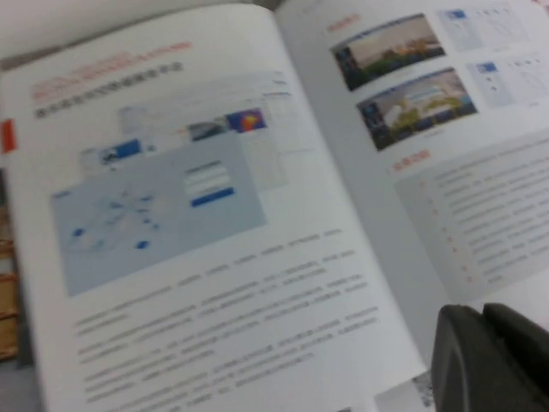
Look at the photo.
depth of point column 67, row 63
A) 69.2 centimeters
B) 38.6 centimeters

B

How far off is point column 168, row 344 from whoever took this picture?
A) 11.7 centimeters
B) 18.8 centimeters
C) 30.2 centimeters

C

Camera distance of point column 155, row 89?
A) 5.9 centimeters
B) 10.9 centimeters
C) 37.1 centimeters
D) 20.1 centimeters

C

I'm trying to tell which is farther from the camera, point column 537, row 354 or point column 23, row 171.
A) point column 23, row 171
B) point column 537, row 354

A

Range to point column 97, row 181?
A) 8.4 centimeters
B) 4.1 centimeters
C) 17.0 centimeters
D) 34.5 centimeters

D

